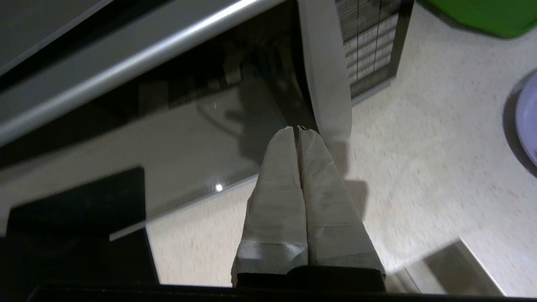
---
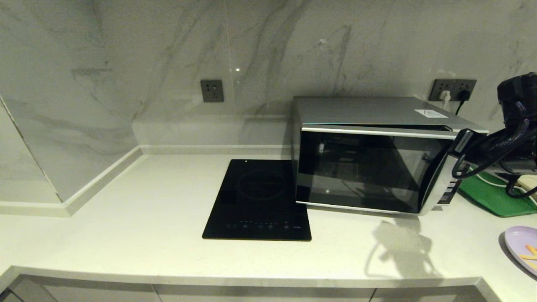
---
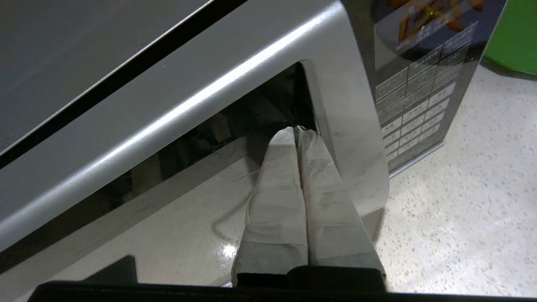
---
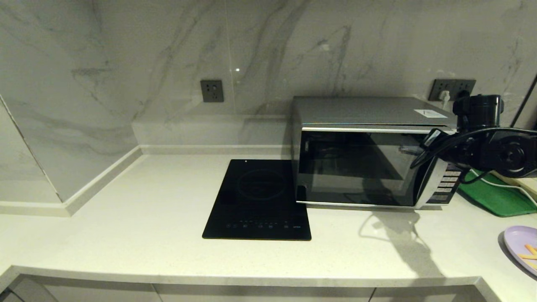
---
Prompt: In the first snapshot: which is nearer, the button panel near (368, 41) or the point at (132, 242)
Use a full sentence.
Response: Between the button panel near (368, 41) and the point at (132, 242), the one that comes first in depth is the button panel near (368, 41).

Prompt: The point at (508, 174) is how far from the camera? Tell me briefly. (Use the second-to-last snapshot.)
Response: The depth of the point at (508, 174) is 271 millimetres.

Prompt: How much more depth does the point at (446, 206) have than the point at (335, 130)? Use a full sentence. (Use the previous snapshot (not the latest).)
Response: From the viewpoint, the point at (446, 206) is farther than the point at (335, 130) by approximately 156 millimetres.

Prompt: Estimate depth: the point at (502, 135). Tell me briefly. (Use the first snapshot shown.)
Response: The point at (502, 135) is at a depth of 326 millimetres.

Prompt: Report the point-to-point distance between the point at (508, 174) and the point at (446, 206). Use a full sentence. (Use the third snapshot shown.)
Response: The 3D distance between the point at (508, 174) and the point at (446, 206) comes to 67 millimetres.

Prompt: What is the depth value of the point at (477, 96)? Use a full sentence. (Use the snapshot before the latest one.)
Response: The estimated depth of the point at (477, 96) from the camera is 311 millimetres.

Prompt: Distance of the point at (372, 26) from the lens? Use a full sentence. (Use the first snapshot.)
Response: Relative to the camera, the point at (372, 26) sits at a depth of 263 millimetres.

